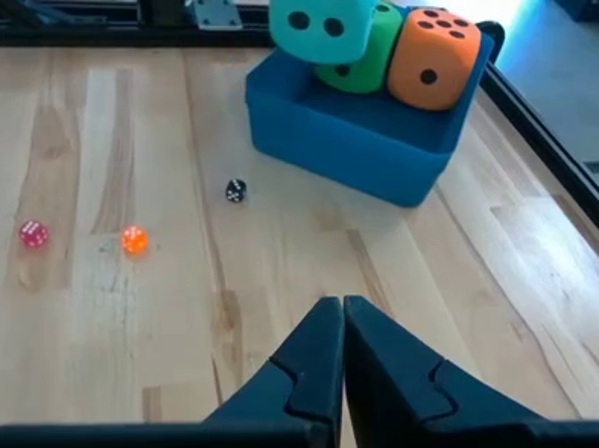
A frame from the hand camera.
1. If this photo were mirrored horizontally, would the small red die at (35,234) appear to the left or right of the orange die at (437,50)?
right
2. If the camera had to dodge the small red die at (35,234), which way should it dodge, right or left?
right
